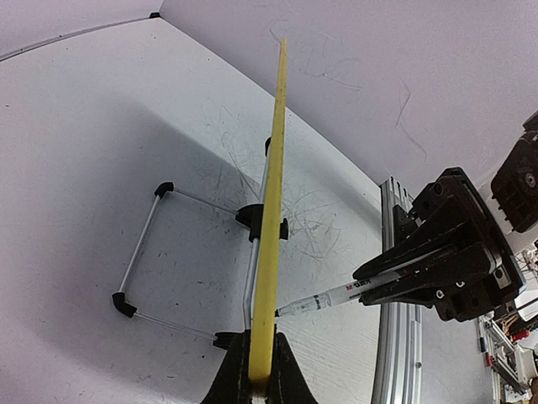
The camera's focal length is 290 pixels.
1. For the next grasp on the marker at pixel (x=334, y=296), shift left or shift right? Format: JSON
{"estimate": "right"}
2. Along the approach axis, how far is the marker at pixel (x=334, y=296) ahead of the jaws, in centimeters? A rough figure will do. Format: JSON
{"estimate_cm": 4}
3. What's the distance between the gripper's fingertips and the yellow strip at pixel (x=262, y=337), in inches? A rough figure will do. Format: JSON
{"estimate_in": 1}
